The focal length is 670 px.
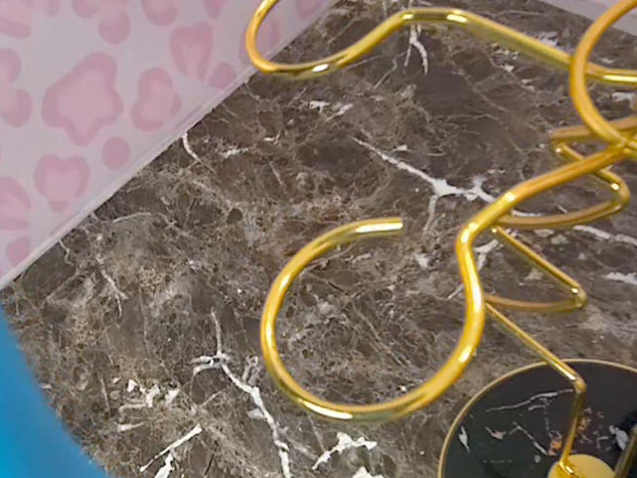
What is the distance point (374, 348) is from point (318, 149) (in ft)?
0.680

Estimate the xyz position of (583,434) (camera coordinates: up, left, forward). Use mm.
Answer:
(-111, -152, 414)

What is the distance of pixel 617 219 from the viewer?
525mm

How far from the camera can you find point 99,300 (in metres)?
0.585

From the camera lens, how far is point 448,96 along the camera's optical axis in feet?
2.097

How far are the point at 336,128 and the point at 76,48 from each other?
0.264 meters

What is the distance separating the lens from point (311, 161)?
629 millimetres

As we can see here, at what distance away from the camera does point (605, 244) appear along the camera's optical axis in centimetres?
51.5

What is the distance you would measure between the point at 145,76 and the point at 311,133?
0.200m

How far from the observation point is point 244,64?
31.50 inches

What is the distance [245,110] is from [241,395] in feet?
0.991

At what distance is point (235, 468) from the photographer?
1.511 ft

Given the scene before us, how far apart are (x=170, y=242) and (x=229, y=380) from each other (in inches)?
6.18

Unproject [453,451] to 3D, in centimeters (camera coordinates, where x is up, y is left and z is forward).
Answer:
(-12.5, -8.1, 42.1)

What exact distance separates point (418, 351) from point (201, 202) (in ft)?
0.832

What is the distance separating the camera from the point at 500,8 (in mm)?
695

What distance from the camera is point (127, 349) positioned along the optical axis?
545mm

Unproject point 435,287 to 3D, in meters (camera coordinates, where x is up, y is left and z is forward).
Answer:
(-0.037, -0.083, 0.521)
